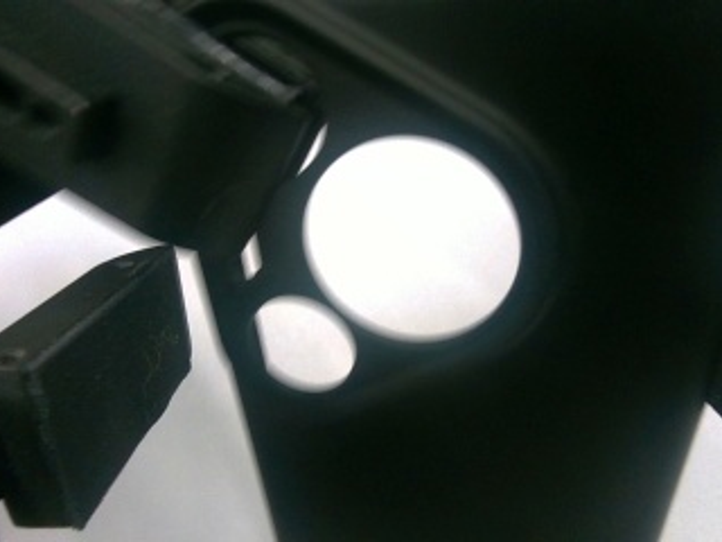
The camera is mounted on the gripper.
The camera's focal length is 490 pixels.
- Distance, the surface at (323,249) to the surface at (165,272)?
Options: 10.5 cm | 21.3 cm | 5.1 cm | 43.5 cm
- 21.3 cm
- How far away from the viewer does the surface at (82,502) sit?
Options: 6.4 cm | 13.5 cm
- 6.4 cm
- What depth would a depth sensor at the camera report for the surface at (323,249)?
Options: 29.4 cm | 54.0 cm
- 29.4 cm
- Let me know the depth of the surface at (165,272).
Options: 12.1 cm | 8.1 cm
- 8.1 cm
